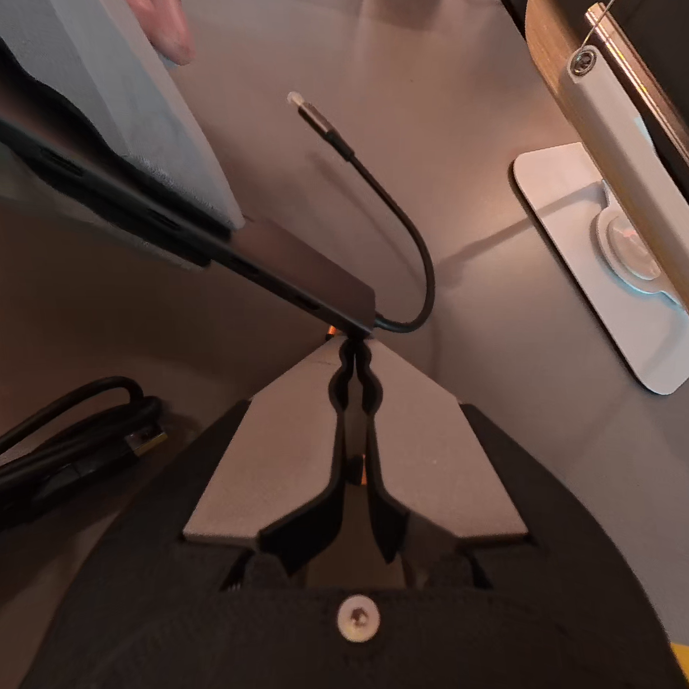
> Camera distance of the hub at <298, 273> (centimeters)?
Approximately 11.1 centimeters.
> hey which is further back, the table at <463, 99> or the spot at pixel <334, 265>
I think the table at <463, 99>.
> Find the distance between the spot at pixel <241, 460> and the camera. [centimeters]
Estimated at 7.8 centimeters.
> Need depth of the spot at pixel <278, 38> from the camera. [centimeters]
Estimated at 26.4 centimeters.
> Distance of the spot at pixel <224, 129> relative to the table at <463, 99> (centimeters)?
I'd say 20.9 centimeters.
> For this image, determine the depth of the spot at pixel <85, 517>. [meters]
It's 0.136 meters away.
